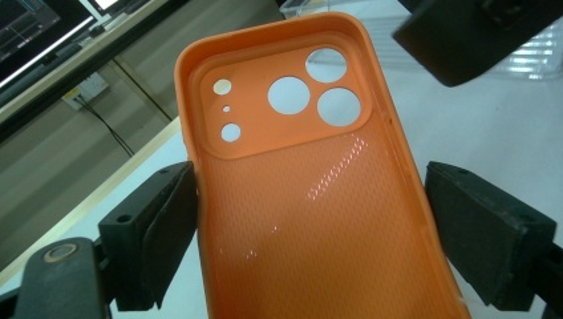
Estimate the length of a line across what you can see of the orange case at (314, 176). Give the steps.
True span ≈ 6.7 cm
Opposite edges: (199, 193), (412, 162)
Span in pixels = √((412 − 199)² + (193 − 162)²) = 215 px
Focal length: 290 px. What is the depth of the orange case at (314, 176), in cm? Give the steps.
Depth = focal length × true span ÷ span in pixels = 290 × 6.7 ÷ 215 = 9.0 cm
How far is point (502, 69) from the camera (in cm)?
22.0
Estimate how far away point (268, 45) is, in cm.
10.7
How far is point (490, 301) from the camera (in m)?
0.063
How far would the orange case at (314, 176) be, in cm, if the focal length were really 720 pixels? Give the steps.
Depth = focal length × true span ÷ span in pixels = 720 × 6.7 ÷ 215 = 22.4 cm
